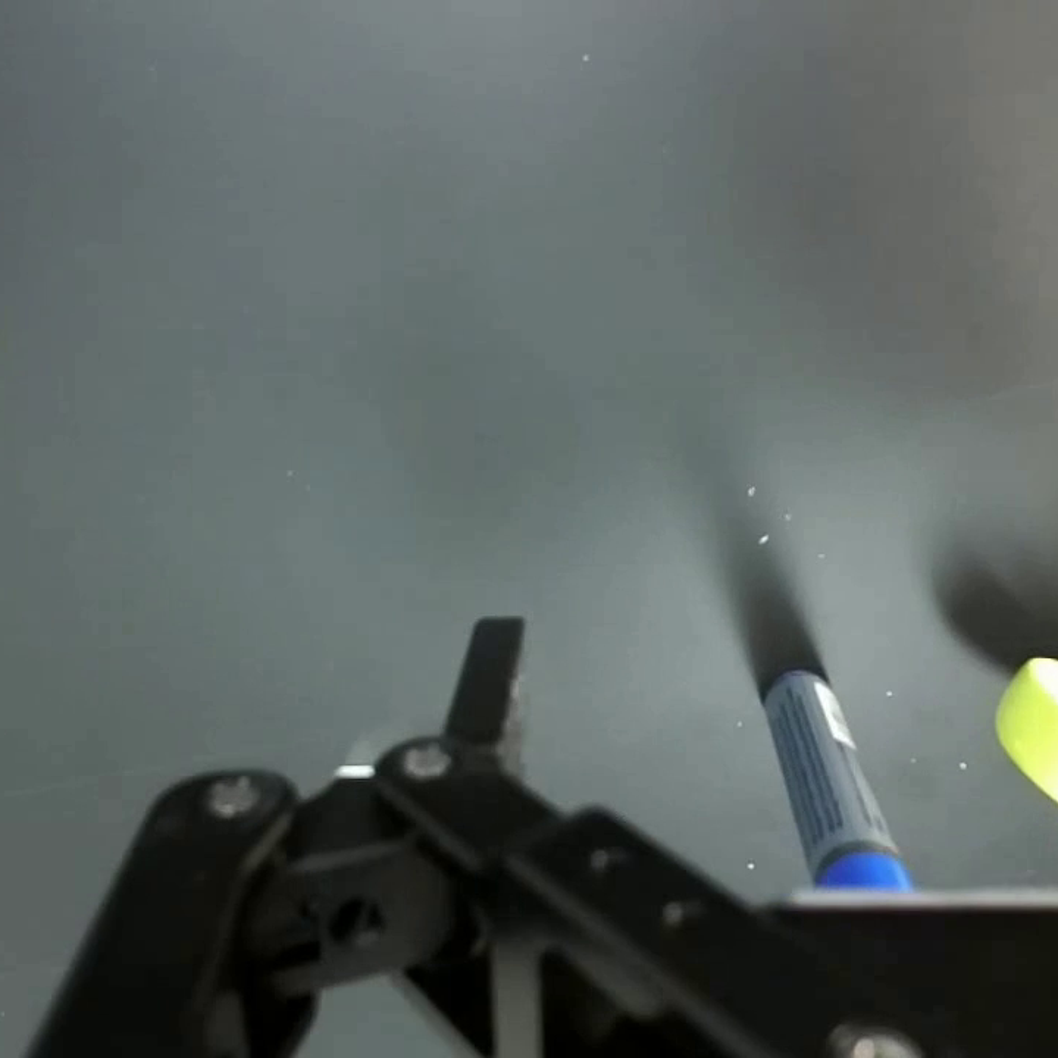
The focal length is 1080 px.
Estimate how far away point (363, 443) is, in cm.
27.7
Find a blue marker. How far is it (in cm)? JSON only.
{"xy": [854, 861], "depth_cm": 20.4}
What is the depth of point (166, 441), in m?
0.278
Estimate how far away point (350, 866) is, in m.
0.111
